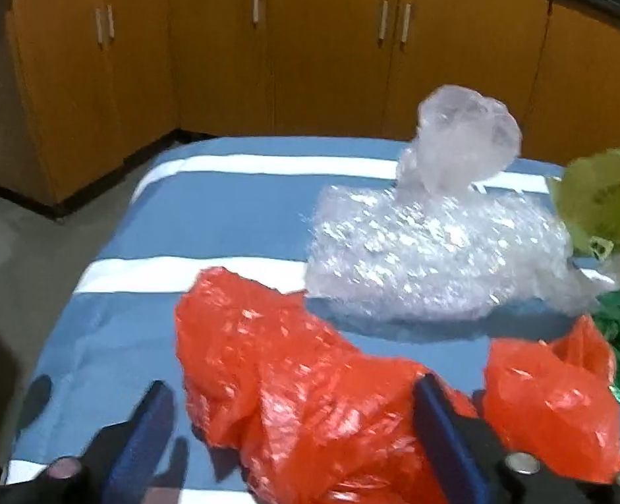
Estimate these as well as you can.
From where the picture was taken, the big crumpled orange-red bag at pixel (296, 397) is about 10.4 centimeters away.
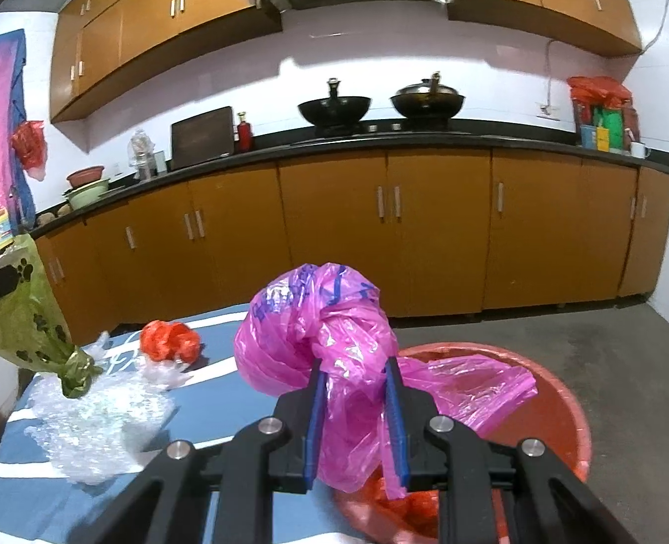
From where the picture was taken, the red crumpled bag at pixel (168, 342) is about 35.7 centimeters away.
